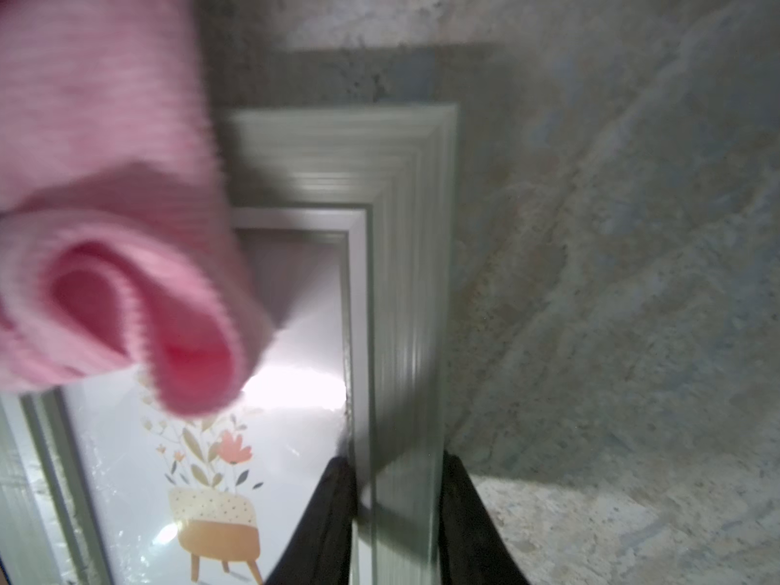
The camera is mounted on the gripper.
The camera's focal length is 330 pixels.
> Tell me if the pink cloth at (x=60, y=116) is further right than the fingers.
No.
